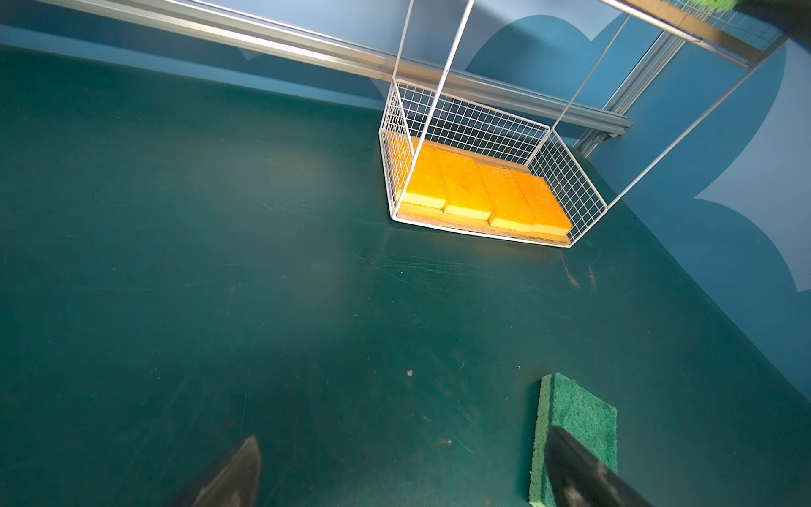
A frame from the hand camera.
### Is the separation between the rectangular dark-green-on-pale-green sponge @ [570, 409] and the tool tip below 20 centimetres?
No

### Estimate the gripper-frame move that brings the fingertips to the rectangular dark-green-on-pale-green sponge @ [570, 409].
Right by 16.0 centimetres, down by 14.6 centimetres and forward by 12.0 centimetres

